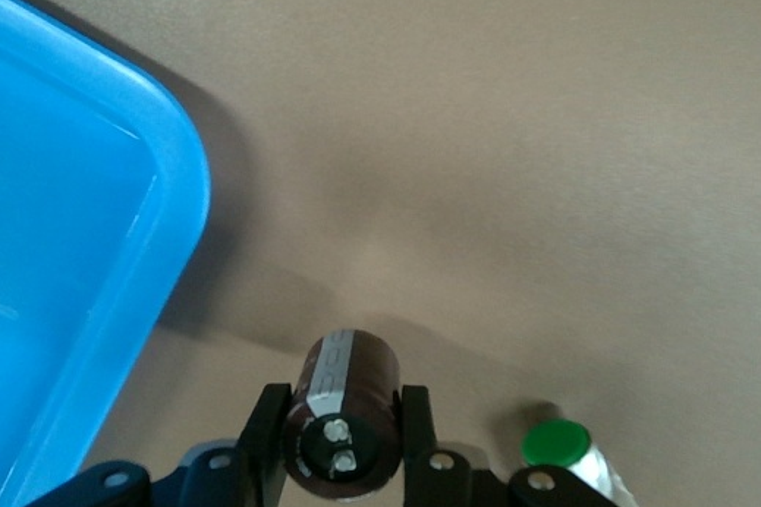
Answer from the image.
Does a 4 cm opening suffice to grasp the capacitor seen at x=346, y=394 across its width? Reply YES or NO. YES
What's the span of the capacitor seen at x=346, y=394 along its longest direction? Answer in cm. 4.8 cm
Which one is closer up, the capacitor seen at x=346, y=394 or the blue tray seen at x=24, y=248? The capacitor
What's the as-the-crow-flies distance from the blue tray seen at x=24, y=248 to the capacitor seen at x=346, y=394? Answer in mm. 131 mm
